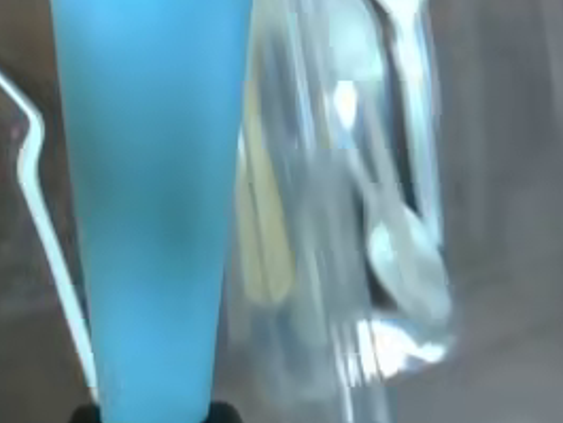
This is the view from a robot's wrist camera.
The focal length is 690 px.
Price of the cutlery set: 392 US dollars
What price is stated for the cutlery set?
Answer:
392 US dollars
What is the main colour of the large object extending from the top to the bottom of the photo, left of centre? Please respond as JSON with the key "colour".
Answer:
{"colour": "blue"}
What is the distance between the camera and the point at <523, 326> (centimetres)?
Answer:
Close to 37.7 centimetres.
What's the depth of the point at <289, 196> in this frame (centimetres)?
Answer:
It's about 30.9 centimetres away.
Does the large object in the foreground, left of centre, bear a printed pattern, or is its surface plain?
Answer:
Plain, with no printed pattern
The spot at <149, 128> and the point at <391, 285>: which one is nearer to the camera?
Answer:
It's the spot at <149, 128>.
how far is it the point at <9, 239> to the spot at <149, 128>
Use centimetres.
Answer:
Roughly 20.7 centimetres.
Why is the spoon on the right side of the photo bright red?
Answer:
The spoon is not red; it is silvery grey.
